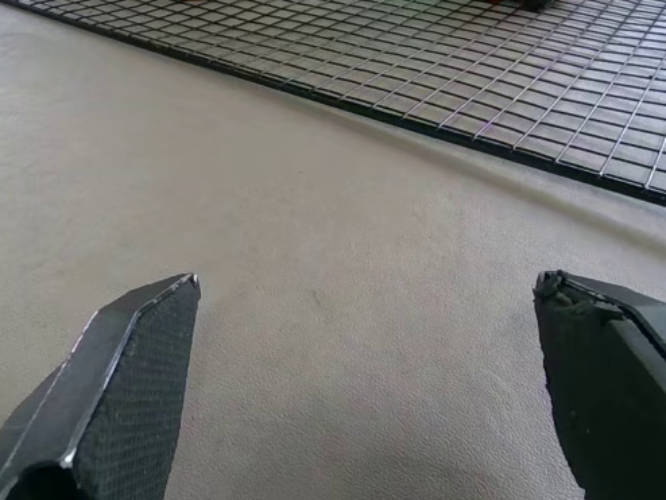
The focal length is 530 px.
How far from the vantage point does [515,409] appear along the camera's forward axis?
0.360 feet

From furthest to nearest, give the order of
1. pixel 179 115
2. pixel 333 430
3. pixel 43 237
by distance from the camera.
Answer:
pixel 179 115
pixel 43 237
pixel 333 430

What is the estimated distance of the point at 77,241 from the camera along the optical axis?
0.142m

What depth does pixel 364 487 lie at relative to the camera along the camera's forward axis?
0.318ft

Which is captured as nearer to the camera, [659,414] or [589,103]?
[659,414]

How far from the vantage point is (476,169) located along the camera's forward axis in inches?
6.84

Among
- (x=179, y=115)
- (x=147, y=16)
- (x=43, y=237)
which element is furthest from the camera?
(x=147, y=16)

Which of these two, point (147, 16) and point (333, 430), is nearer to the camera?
point (333, 430)

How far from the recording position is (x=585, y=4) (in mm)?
303

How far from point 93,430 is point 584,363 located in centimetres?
6.8

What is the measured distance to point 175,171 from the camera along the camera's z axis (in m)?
0.167

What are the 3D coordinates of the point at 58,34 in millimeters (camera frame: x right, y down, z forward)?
(-133, -105, 251)

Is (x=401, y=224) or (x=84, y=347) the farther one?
(x=401, y=224)

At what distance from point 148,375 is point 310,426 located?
0.135 ft

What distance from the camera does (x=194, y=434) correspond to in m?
0.103

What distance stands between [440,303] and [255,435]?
0.178 ft

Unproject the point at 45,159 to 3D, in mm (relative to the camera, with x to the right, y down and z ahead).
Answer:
(-95, -30, 172)

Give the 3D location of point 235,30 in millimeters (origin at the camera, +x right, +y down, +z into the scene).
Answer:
(-48, -108, 259)

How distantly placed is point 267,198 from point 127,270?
0.149ft

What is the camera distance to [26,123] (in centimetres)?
18.9

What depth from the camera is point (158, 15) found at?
0.271 metres

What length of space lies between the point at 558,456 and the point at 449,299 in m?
0.042

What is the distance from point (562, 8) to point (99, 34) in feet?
0.810
